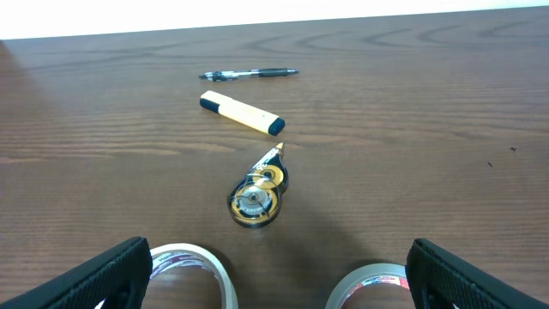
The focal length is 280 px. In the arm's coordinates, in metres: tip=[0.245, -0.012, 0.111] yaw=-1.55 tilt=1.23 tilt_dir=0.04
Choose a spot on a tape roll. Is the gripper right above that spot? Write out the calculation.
Tape roll: at (376, 274)
Where the gripper would land: below the picture
Offset right in the picture ≈ 0.068 m
Offset up in the picture ≈ 0.037 m
Picture right, in the arm's axes = (cos(yaw), sin(yaw)) = (cos(-1.55), sin(-1.55)) = (0.021, -1.000)
Picture up, in the arm's axes = (-sin(yaw), cos(yaw)) = (1.000, 0.021)
Move = offset right × picture right + offset up × picture up = 0.068 × (0.021, -1.000) + 0.037 × (1.000, 0.021) = (0.038, -0.067) m
Goal = tip + move = (0.245, -0.012) + (0.038, -0.067) = (0.283, -0.079) m
Distance to move = √(0.038² + (-0.067)²) = 0.077 m
Lined up (within 0.02 m)? 0.077 ≥ 0.02, so no
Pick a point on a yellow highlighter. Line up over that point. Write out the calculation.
Yellow highlighter: at (216, 102)
Where the gripper would land: below the picture
Offset right in the picture ≈ -0.081 m
Offset up in the picture ≈ 0.245 m
Picture right, in the arm's axes = (cos(yaw), sin(yaw)) = (cos(-1.55), sin(-1.55)) = (0.021, -1.000)
Picture up, in the arm's axes = (-sin(yaw), cos(yaw)) = (1.000, 0.021)
Move = offset right × picture right + offset up × picture up = -0.081 × (0.021, -1.000) + 0.245 × (1.000, 0.021) = (0.243, 0.086) m
Goal = tip + move = (0.245, -0.012) + (0.243, 0.086) = (0.488, 0.074) m
Distance to move = √(0.243² + 0.086²) = 0.258 m
Lined up already (within 0.02 m)? 0.258 ≥ 0.02, so no
